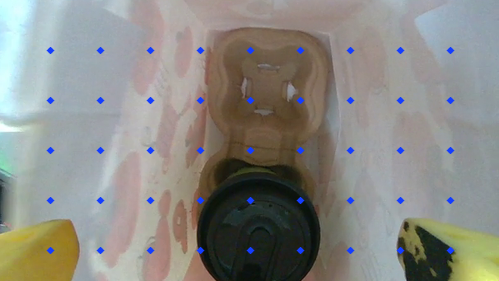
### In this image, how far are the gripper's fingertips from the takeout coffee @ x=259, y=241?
Distance from the fingertips to the takeout coffee @ x=259, y=241: 13.6 centimeters.

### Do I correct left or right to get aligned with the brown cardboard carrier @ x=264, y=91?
To grasp the brown cardboard carrier @ x=264, y=91, the jaws have to slide right.

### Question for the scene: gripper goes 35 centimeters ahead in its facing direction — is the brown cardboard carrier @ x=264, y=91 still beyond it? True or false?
False.

